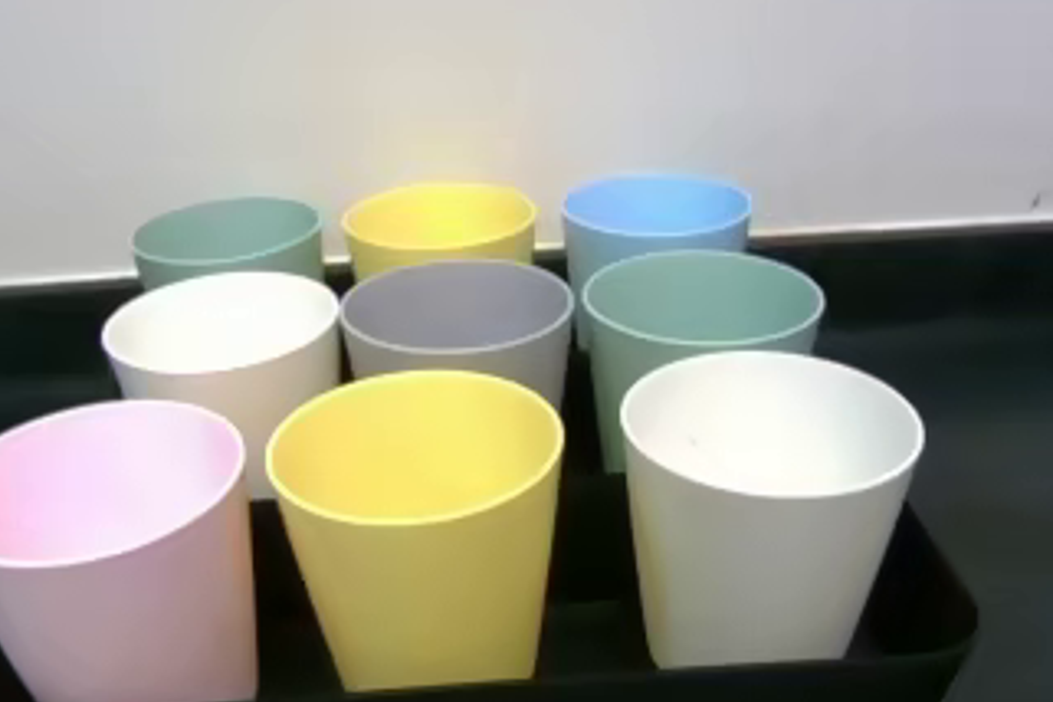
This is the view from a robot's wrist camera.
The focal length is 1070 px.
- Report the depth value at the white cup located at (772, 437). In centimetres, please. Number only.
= 29.5
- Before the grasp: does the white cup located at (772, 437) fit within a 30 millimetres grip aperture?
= No.
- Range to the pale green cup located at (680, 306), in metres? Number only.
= 0.366
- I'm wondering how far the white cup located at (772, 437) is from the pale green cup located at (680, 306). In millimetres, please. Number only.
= 88
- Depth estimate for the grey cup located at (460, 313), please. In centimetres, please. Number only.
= 35.8
